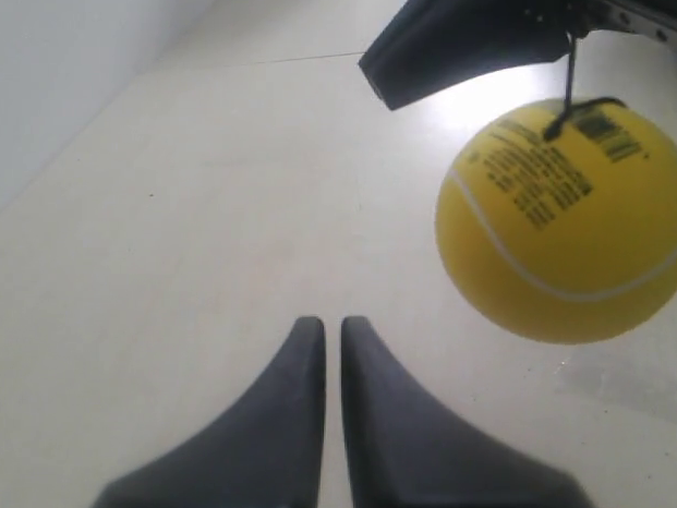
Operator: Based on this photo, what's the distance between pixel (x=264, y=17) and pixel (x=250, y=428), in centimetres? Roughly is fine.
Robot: About 84 cm
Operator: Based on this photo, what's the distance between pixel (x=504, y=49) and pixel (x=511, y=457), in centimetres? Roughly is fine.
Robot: About 16 cm
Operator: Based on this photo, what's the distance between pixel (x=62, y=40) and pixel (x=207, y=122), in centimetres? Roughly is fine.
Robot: About 20 cm
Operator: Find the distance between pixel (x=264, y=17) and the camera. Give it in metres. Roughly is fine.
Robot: About 0.81 m
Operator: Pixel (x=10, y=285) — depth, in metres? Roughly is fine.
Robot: About 0.46 m
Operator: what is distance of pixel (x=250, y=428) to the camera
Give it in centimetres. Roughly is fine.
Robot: About 7 cm
